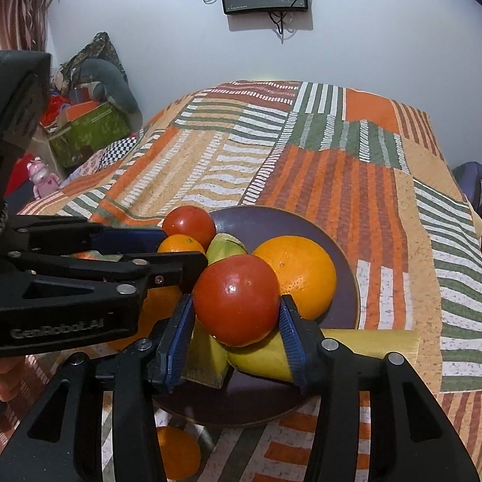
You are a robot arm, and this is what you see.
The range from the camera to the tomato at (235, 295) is 0.096 metres.
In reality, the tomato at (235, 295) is 0.041 metres wide.
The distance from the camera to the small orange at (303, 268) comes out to 0.132 metres.
